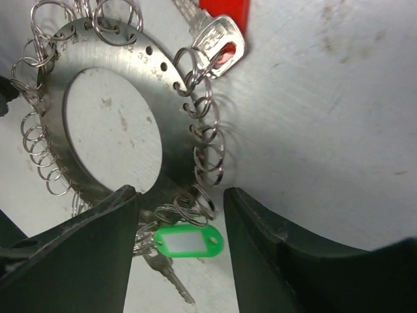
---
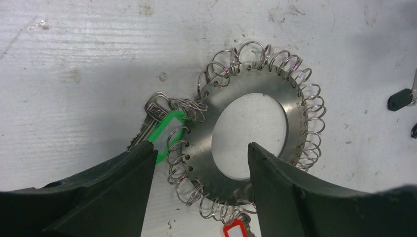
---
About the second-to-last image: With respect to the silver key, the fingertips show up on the left side of the frame.
